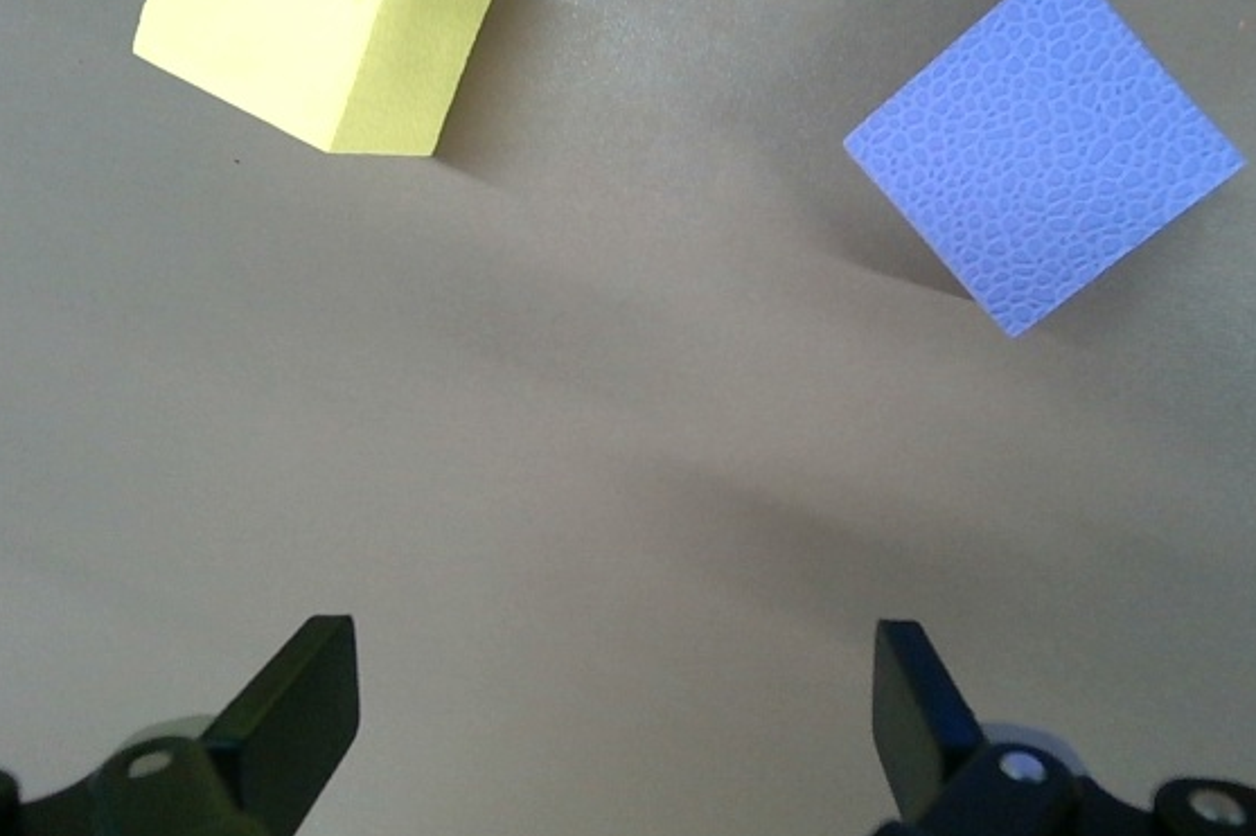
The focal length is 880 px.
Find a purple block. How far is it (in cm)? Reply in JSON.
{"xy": [1047, 147], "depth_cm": 18.9}
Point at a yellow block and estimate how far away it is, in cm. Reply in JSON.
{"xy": [305, 7], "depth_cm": 21.7}
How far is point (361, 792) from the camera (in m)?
0.34
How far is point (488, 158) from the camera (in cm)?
27.6
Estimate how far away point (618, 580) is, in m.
0.30
